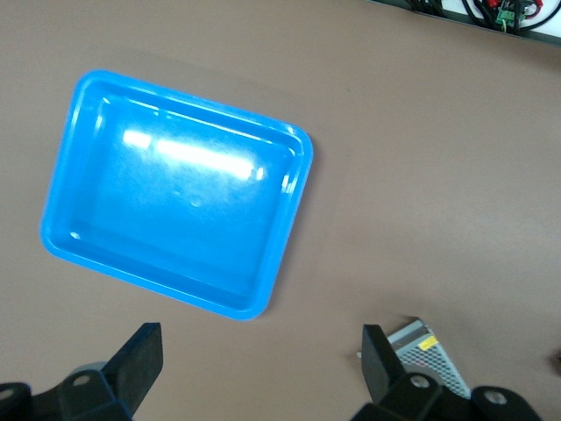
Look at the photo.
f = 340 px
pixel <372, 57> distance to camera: 44.3 centimetres
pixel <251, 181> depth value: 46.6 centimetres
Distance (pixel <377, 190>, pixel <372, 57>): 17.5 centimetres
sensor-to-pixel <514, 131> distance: 43.3 centimetres
